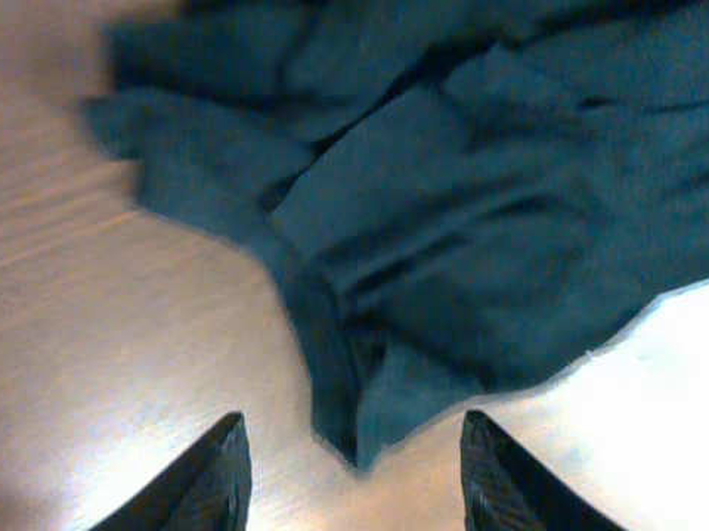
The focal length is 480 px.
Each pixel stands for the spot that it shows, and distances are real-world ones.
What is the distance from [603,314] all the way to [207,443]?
0.218m

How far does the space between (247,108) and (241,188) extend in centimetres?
3.1

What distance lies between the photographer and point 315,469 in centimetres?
25.0

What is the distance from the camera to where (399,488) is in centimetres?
26.0

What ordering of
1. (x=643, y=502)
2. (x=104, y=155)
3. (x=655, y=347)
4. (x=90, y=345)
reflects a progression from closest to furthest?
1. (x=104, y=155)
2. (x=90, y=345)
3. (x=655, y=347)
4. (x=643, y=502)

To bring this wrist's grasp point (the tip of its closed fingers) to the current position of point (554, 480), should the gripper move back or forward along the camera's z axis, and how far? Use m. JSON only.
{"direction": "back", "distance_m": 0.029}

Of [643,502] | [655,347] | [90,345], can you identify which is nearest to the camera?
[90,345]

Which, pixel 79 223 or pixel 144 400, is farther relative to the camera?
pixel 144 400

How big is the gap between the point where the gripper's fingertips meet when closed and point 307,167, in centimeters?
12.8

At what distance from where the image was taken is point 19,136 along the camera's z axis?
0.620ft

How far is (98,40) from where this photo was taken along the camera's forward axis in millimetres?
183

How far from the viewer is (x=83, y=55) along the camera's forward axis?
0.184 meters

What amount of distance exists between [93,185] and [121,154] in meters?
0.020

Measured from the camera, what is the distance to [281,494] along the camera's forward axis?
0.251m

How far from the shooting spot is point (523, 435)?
10.28 inches

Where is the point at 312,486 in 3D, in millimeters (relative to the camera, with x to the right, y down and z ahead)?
(-22, 116, 252)

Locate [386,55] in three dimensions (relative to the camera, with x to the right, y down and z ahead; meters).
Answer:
(0.013, -0.084, 0.191)

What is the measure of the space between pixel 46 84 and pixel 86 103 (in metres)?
0.017

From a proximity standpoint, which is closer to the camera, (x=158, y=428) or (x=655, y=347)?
(x=158, y=428)

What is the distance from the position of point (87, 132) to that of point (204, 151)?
1.90 inches

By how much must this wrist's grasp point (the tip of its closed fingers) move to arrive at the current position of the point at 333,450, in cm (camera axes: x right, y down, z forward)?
(-1.1, 6.2, 15.2)

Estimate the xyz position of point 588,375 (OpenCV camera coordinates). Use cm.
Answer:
(12.6, 5.9, 25.5)

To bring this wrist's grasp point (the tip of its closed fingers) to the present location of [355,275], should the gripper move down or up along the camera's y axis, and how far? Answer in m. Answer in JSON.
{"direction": "up", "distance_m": 0.030}

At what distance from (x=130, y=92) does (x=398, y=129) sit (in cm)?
10.3

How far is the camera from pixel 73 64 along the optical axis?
185mm

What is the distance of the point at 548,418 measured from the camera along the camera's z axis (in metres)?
0.260

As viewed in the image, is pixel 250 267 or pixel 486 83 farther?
pixel 250 267
